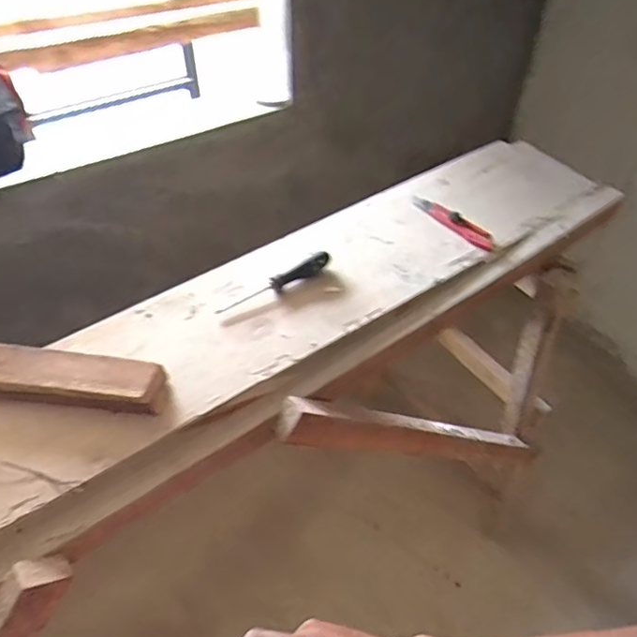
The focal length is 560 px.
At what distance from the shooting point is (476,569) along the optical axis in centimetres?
149.6

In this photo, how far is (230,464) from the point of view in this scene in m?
1.432

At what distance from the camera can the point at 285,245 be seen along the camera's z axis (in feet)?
2.984

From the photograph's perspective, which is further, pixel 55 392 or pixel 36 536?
pixel 55 392

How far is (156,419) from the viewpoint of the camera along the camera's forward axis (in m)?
0.676

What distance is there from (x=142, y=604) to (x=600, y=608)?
4.323 ft

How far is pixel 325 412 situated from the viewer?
28.41 inches

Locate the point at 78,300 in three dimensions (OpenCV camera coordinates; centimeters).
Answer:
(-57.2, -4.3, 134.8)

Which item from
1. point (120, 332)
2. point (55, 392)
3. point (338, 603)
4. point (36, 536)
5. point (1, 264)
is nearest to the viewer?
point (36, 536)

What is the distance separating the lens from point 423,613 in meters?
1.471

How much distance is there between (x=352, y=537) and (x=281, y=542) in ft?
0.615

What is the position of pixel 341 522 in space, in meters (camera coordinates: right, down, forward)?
(0.061, 0.537, 1.468)

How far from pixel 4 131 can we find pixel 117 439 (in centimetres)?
71.3

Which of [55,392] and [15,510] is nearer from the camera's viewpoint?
[15,510]

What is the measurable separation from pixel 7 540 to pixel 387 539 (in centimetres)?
108.1

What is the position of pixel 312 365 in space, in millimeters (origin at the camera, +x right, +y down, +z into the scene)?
(-9, 74, 874)

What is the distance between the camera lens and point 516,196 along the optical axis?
42.34 inches

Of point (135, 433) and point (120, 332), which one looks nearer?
point (135, 433)

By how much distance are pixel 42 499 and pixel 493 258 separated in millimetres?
708

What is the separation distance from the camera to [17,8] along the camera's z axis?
4.791ft

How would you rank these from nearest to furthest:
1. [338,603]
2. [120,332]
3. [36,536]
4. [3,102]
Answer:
[36,536], [120,332], [3,102], [338,603]

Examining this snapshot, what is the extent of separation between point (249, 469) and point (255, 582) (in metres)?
0.284

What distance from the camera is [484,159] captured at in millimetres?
1018
